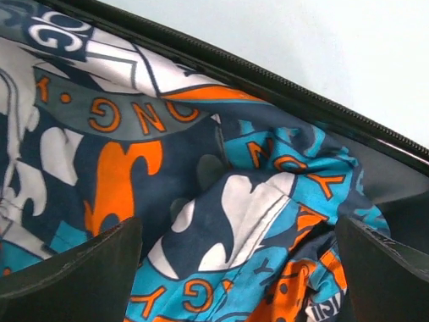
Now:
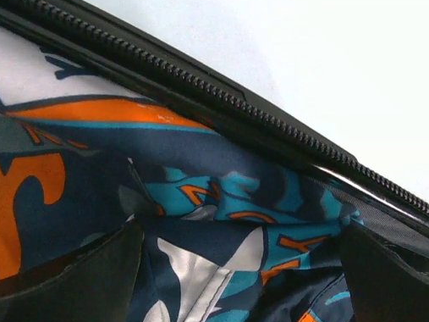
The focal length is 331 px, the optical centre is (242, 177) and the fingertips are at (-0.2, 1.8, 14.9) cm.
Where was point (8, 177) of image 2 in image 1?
[127, 156]
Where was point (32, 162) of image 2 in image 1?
[142, 147]
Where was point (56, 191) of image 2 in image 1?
[156, 166]
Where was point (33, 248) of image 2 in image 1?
[141, 203]
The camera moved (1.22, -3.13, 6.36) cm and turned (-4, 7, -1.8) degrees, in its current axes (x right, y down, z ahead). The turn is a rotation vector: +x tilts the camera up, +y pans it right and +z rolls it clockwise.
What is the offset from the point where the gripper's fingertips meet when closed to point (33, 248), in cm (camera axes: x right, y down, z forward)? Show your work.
Same point in image 1: (141, 203)
Lens distortion: small
Without the rotation = (141, 203) rotated by (4, -7, 1.8) degrees = (95, 177)
Shift in y = 177 - 248 = -71 px
Pixels from centre = 177 - 177 = 0 px
Depth = (focal length * move down - pixels from centre * move ahead) / shift = (331 * (-3.13) - 0 * 6.36) / (-71) = (-1036.03 - 0) / (-71) = -1036.03 / (-71) = 14.6 cm
Right of the camera = (x - centre x) * depth / focal length = (33 - 242) * 14.6 / 331 = -9.2 cm
Down from the camera = (y - centre y) * depth / focal length = (248 - 177) * 14.6 / 331 = 3.1 cm
Offset = (right, down, depth) - fingertips = (-9.2, 3.1, 14.6) - (-0.2, 1.8, 14.9) = (-9.0, 1.3, -0.3) cm
Between the fingers? no
